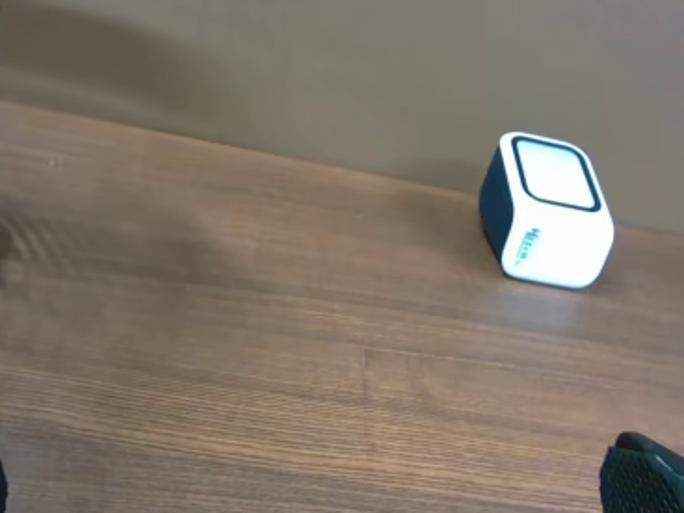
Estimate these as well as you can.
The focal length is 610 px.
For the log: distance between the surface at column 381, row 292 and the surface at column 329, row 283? 0.040 meters
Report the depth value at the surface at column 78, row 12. 0.539 meters
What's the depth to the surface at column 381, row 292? 0.450 meters
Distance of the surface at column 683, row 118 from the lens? 0.616 meters
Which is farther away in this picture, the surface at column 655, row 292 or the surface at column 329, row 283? the surface at column 655, row 292
